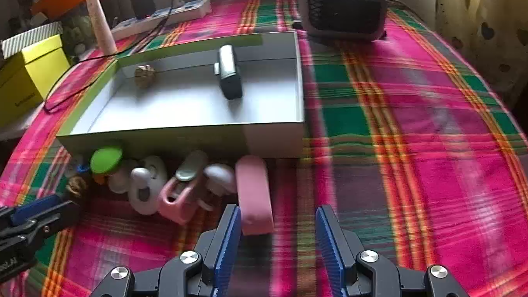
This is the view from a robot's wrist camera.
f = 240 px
Q1. Which way in the image would the green cap at (104, 161) need to slide to cover the pink block at (250, 172), right or left?
A1. Right.

Q2. Tap the pink block at (250, 172) on its side nearest the green cap at (104, 161). Does it scoot left or right as the camera sees it?
A2. Right.

